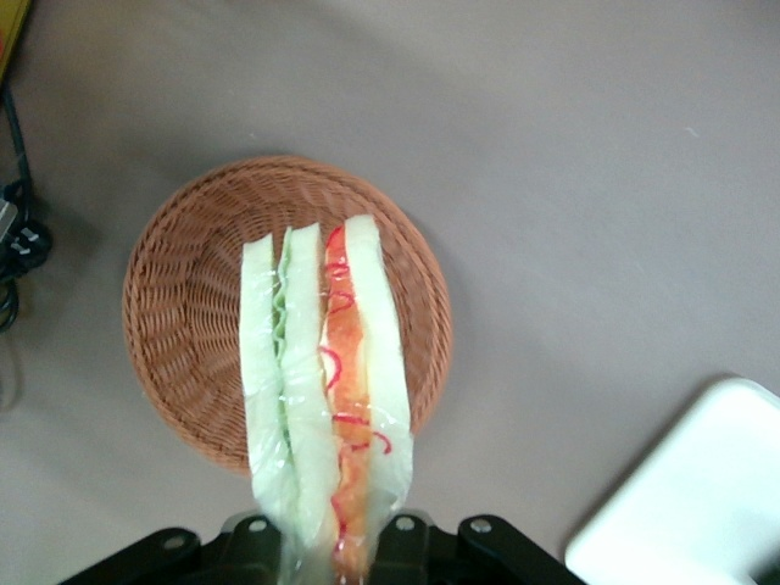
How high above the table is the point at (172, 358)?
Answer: approx. 3.0 cm
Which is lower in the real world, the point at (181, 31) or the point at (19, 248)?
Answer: the point at (181, 31)
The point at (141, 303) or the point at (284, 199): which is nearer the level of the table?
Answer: the point at (284, 199)
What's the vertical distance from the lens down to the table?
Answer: approx. 43.8 cm
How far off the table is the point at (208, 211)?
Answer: approx. 3.3 cm
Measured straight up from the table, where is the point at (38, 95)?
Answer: approx. 0.0 cm
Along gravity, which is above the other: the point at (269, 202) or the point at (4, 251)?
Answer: the point at (4, 251)
